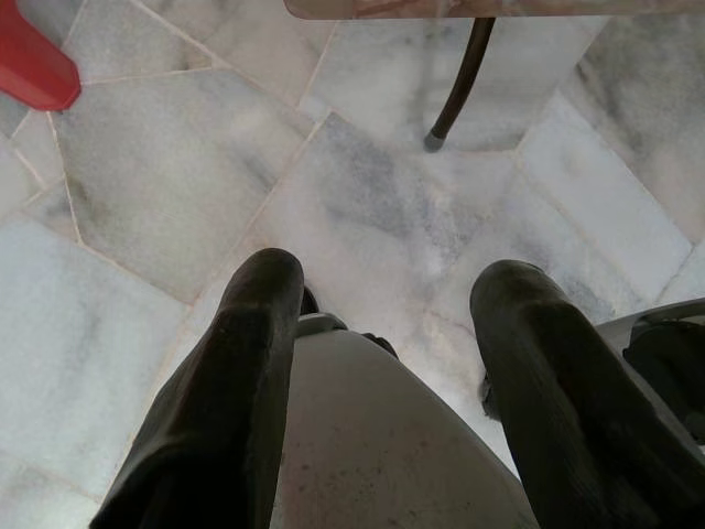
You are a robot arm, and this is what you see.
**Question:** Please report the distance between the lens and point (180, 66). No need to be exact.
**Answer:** Roughly 62 cm.

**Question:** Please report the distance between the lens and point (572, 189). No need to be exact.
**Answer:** Roughly 68 cm.

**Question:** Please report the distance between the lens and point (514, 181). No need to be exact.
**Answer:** Roughly 67 cm.

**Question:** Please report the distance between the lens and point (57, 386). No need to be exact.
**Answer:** Roughly 60 cm.

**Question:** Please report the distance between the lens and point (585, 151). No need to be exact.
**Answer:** Roughly 68 cm.

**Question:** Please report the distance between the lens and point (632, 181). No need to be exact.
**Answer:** Roughly 69 cm.

